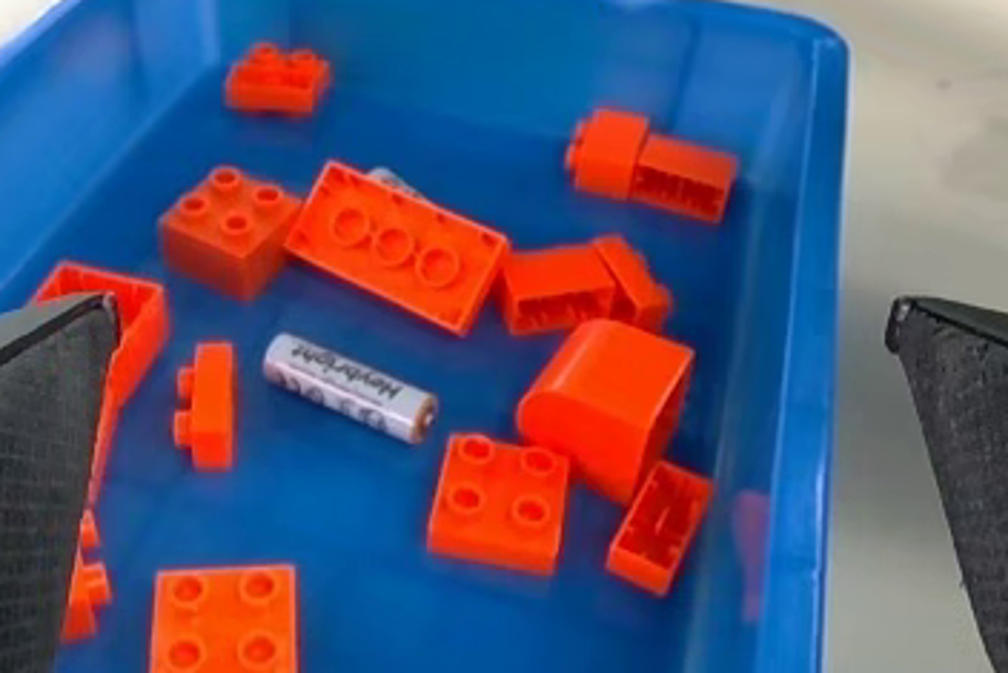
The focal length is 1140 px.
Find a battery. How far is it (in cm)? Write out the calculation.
Pixel: (299, 365)
Opposite edges: (268, 352), (431, 423)
Apparent span = √((431 - 268)² + (423 - 352)²) = 178 px
Real span ≈ 4.5 cm
Distance = focal length · real span / apparent span = 1140 · 4.5 / 178 = 28.8 cm
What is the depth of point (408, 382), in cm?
29.1
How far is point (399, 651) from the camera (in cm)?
23.4
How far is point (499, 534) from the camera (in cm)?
24.9
